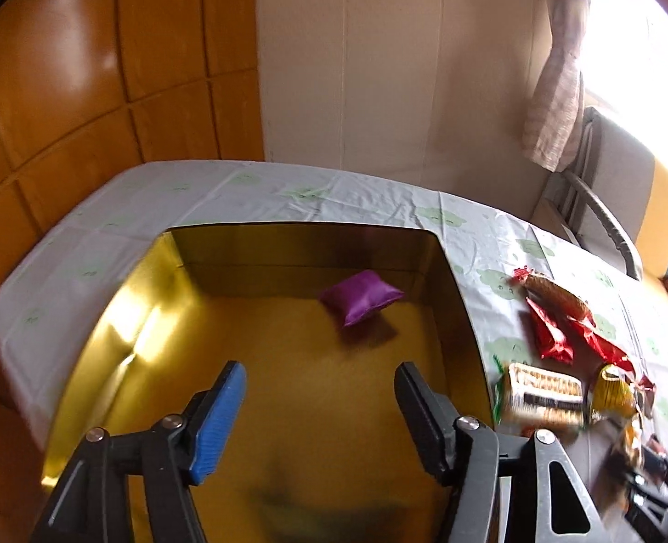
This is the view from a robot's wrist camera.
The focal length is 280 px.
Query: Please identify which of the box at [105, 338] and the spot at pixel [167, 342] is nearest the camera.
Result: the box at [105, 338]
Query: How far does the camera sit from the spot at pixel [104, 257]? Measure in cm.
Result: 29.8 cm
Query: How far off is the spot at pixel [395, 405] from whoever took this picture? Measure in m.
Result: 0.183 m
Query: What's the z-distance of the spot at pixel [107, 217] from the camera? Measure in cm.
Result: 37.7 cm
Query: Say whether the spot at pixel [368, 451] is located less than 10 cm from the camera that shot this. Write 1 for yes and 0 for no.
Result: 0
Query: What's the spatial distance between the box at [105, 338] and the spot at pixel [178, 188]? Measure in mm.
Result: 347 mm
